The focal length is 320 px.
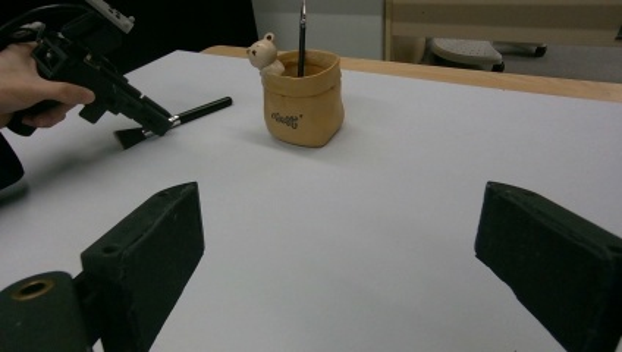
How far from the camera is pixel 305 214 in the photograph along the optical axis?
0.847ft

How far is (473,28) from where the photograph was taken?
50.92 inches

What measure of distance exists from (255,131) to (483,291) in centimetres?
27.3

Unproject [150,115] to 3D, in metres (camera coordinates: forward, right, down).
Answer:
(0.365, -0.184, -0.070)

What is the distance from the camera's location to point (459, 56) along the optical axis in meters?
1.718

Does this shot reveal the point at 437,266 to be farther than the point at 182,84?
No

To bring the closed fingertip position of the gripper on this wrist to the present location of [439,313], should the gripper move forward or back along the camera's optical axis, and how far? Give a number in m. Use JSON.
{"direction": "forward", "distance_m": 0.072}

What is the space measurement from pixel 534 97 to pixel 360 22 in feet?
4.147

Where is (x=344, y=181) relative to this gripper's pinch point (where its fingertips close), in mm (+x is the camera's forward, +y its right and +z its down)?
(171, 21, -2)

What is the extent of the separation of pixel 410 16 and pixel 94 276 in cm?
156.9

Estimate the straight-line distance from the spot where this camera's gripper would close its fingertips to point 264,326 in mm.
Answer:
121

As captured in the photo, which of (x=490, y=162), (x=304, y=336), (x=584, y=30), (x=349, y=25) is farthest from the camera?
(x=349, y=25)

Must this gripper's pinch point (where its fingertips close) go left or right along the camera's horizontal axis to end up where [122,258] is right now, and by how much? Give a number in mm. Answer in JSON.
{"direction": "left", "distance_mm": 44}

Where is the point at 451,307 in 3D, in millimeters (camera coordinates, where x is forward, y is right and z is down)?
(186, 82, 77)

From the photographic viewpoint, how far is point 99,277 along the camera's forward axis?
0.198 ft

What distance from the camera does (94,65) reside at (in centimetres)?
30.7

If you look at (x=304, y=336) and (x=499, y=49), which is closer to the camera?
(x=304, y=336)

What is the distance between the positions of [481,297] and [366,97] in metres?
0.274

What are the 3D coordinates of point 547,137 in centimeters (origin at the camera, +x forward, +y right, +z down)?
(29.3, 22.0, -3.6)

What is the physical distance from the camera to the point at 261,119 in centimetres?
39.0

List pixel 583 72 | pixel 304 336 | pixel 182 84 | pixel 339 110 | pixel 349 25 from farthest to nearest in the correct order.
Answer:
pixel 583 72 > pixel 349 25 > pixel 182 84 > pixel 339 110 > pixel 304 336

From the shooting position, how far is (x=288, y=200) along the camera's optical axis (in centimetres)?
27.4

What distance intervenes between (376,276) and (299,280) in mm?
50

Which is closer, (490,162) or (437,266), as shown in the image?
(437,266)

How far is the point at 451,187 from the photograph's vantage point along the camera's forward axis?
260mm

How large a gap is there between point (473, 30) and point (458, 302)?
55.91 inches

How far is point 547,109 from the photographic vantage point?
33.0 centimetres
